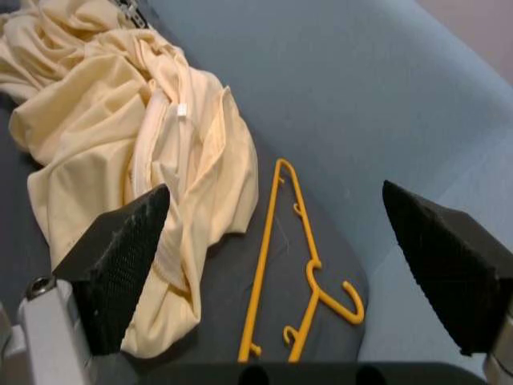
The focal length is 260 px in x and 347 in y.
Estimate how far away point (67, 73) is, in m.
0.32
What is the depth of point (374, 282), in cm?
50.4
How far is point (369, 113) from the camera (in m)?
0.54
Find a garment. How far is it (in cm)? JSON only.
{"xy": [121, 135], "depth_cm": 25.7}
